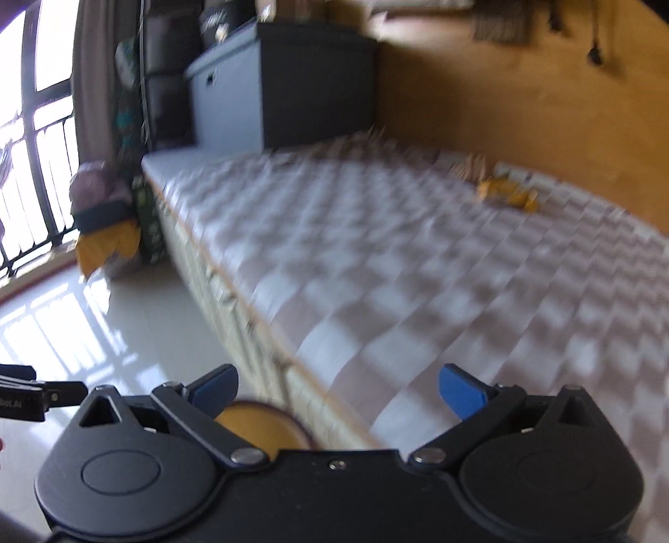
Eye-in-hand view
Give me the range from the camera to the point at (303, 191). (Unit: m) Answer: 0.479 m
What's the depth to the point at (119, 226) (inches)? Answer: 44.7 in
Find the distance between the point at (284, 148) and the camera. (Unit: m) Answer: 0.677 m
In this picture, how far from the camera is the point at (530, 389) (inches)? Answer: 6.7 in
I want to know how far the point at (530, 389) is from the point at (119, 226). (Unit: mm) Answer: 1534 mm
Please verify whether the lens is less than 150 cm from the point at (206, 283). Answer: yes
